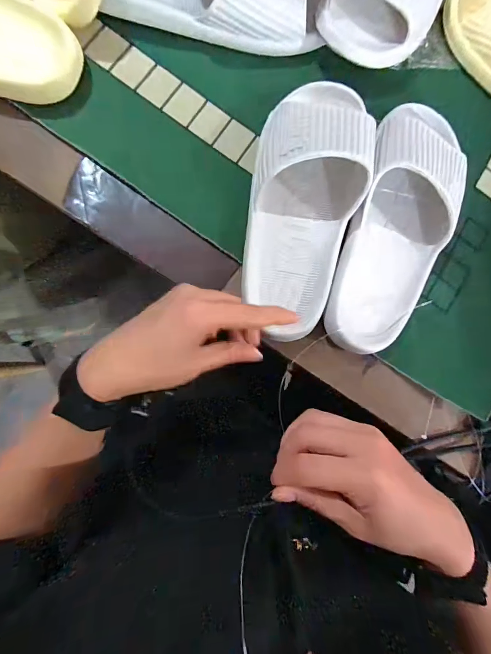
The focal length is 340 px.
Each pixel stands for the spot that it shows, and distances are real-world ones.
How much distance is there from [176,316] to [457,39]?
17.93 inches

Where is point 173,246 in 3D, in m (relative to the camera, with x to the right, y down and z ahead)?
(-0.075, -0.085, 0.360)

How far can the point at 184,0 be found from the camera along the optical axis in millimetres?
345

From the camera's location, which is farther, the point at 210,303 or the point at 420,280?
the point at 420,280

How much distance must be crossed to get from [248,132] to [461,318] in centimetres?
30.0

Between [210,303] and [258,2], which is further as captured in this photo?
[258,2]

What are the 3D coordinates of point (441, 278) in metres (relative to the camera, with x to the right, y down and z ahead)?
(0.212, -0.053, 0.373)

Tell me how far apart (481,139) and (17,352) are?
1023 mm

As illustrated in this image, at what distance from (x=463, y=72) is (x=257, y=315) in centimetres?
40.5

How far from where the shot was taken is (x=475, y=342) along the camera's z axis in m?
0.368

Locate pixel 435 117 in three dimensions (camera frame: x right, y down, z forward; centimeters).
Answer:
(19.9, -21.9, 36.1)

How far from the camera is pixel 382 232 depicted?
1.171 ft

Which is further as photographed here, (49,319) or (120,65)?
(49,319)

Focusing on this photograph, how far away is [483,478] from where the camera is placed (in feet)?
1.212

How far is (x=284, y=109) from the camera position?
33.5 centimetres

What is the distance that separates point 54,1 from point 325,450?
45.2 cm

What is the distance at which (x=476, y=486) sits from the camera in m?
0.370

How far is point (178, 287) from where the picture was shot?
0.267 metres

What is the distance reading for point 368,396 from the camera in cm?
36.0

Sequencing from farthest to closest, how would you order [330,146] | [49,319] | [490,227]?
1. [49,319]
2. [490,227]
3. [330,146]

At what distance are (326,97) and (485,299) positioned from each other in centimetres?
26.5

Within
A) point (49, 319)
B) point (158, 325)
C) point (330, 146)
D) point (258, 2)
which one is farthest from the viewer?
point (49, 319)

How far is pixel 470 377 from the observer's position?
0.362 meters
